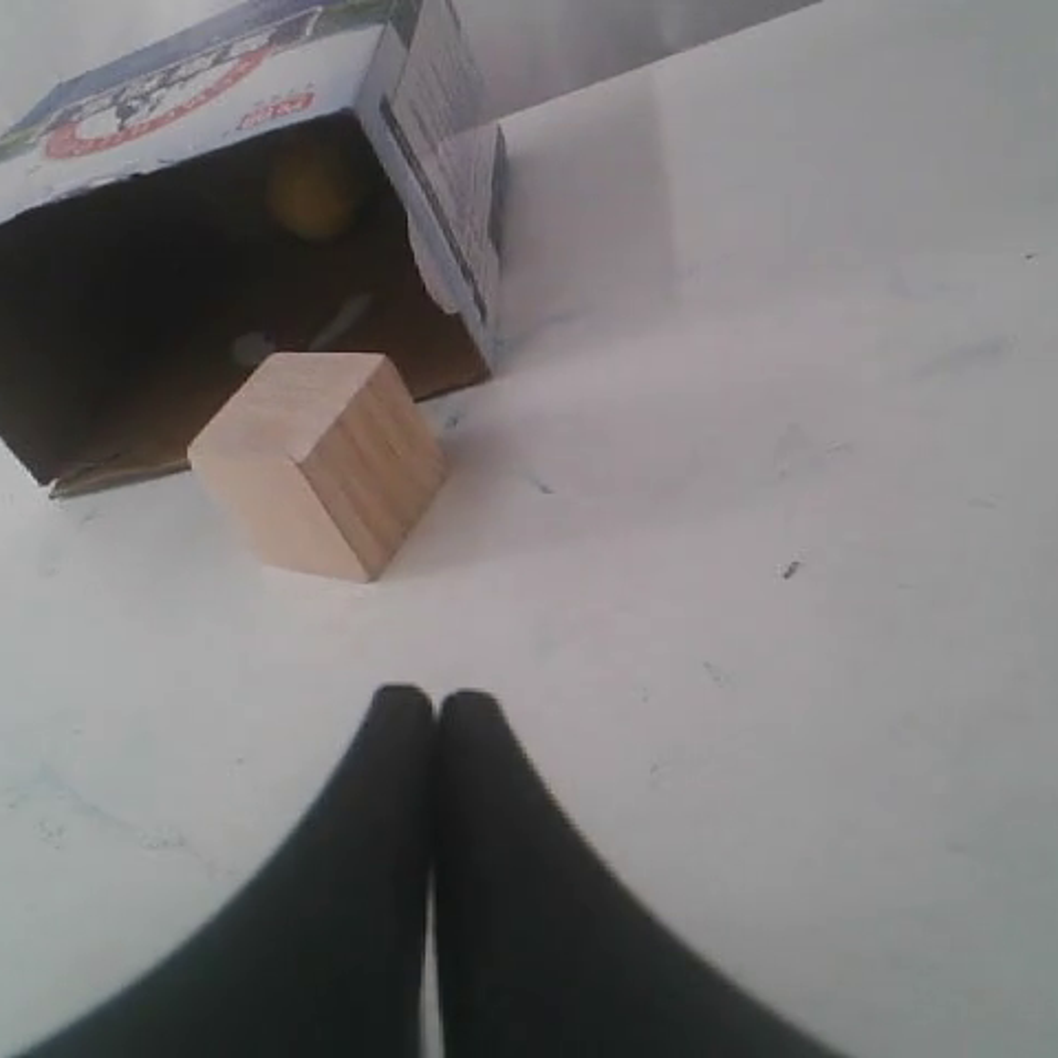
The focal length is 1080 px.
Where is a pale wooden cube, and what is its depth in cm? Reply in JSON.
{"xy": [322, 461], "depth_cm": 37.1}
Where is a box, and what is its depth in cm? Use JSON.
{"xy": [142, 241], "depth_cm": 62.5}
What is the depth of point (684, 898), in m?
0.264
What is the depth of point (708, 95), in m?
0.587
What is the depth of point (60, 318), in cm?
55.4
